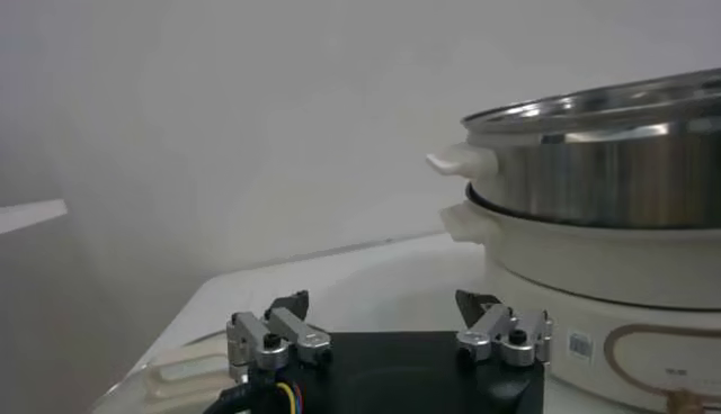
**Question:** Determine whether the steamer at pixel (608, 169) is positioned at a distance of less than 6 inches from the camera. Write 1 for yes and 0 for no.
**Answer:** 0

**Question:** Next: the spot at (573, 170) or the spot at (231, 155), which is closer to the camera?
**Answer:** The spot at (573, 170).

**Question:** Please tell me whether the spot at (43, 165) or the spot at (560, 316) is farther from the camera.
**Answer:** The spot at (43, 165).

**Question:** The spot at (240, 92) is how far from the camera?
**Answer:** About 24 inches.

**Question:** In this picture, how far from the camera is the spot at (43, 227)?
**Answer:** About 26 inches.

**Question:** Give me the range from the camera to the spot at (667, 222).
**Answer:** About 8 inches.

**Question:** Please compute the straight-line distance between the spot at (573, 170) and the spot at (43, 227).
**Answer:** About 33 inches.

